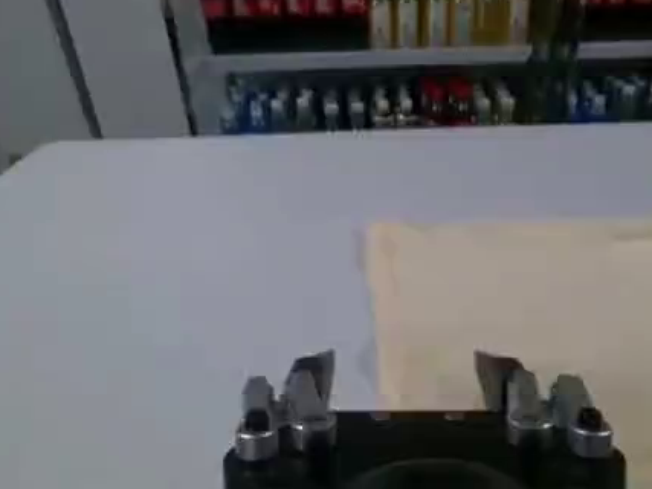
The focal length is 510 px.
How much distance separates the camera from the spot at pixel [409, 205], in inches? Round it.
Looks like 20 in.

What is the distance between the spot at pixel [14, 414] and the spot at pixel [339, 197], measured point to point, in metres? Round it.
About 0.32 m apart.

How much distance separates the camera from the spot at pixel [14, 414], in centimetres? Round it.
It's roughly 33 cm from the lens.

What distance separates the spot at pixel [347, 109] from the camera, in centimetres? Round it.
Estimated at 143 cm.

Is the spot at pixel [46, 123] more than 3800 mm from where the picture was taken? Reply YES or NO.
NO

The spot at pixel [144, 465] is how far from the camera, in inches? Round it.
About 11 in from the camera.

